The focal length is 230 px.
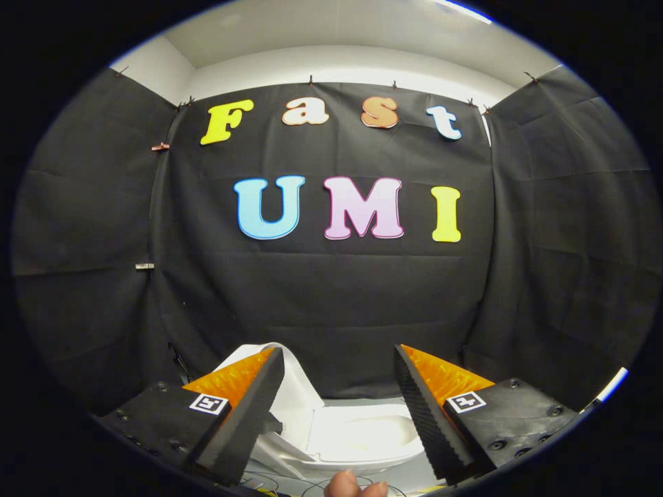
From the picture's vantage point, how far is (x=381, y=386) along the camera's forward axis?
101.3 centimetres

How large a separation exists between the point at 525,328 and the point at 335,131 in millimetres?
1449

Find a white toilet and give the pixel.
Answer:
(352, 442)

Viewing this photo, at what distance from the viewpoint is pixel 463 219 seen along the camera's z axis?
38.79 inches

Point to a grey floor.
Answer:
(427, 475)

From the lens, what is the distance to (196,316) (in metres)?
0.99

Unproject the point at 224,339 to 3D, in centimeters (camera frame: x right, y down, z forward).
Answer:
(-56.3, 52.9, 98.8)

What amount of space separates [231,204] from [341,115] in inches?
29.91

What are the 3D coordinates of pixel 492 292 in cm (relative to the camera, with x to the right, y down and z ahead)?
(85.2, 25.9, 96.3)

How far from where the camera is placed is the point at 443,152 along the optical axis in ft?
3.24

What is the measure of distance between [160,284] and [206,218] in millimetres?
501

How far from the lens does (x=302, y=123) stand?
993 mm

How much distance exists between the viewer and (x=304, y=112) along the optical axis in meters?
1.00

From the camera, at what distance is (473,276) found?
998 millimetres

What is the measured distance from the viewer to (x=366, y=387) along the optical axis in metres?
1.01

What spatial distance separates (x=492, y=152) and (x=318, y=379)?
1.77 m
